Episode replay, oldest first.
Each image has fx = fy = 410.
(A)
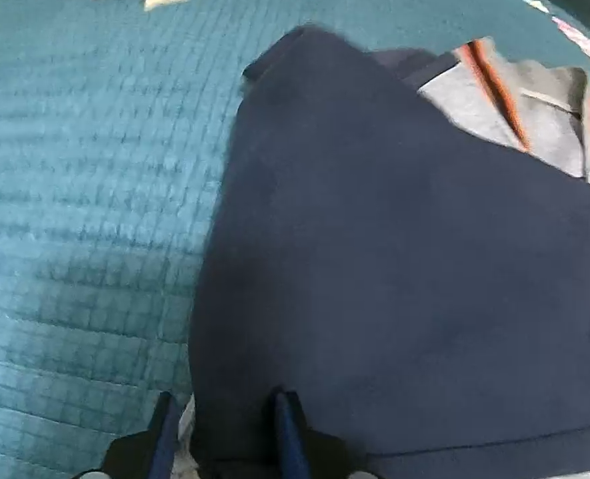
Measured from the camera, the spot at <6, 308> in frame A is 13.3 cm away.
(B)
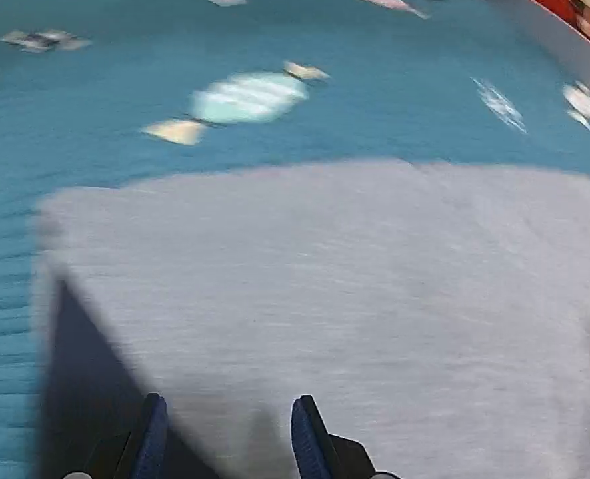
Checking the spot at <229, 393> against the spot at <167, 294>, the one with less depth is the spot at <229, 393>.
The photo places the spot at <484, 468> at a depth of 15.8 cm.
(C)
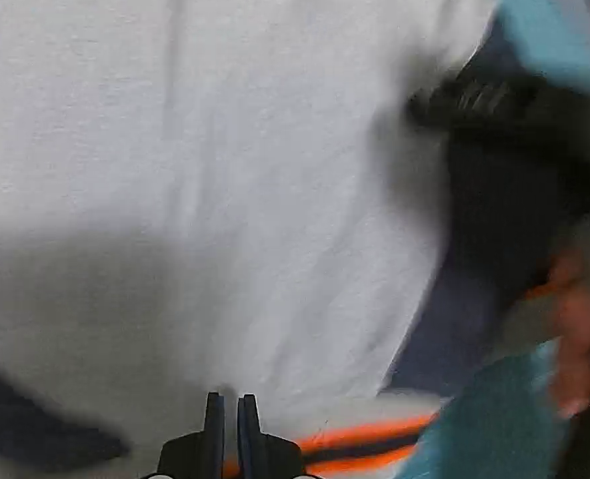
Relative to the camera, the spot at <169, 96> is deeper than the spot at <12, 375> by 4.2 cm.
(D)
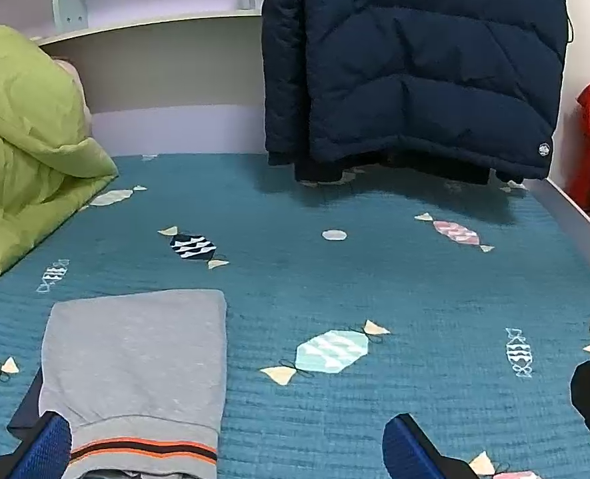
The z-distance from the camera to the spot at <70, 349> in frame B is 17.2 cm.
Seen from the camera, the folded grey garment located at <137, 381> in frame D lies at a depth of 40.0 cm.
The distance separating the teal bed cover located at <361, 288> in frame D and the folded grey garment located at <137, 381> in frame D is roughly 36.7 cm.
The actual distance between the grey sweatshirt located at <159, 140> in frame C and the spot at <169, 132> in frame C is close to 0.5 cm.
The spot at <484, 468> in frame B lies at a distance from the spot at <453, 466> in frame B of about 1.8 cm.
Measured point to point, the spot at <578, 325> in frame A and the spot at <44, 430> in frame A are 23.4 cm apart.
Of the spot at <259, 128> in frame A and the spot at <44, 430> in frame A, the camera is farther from the spot at <259, 128> in frame A.
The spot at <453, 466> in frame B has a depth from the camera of 15.9 cm.
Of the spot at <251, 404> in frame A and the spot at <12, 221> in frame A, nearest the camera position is the spot at <251, 404> in frame A.
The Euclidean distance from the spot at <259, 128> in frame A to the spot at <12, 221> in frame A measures 11.7 cm.
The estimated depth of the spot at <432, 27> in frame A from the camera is 28.1 cm.
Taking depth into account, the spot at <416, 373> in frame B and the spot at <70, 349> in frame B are 17.1 cm apart.
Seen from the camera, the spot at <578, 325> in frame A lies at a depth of 16.1 cm.
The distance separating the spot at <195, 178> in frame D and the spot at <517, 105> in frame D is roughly 73.2 cm.
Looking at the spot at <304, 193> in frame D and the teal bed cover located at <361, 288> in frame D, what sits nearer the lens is the teal bed cover located at <361, 288> in frame D.
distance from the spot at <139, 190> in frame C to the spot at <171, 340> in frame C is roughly 5.7 cm
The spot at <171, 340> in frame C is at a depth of 13.5 cm.
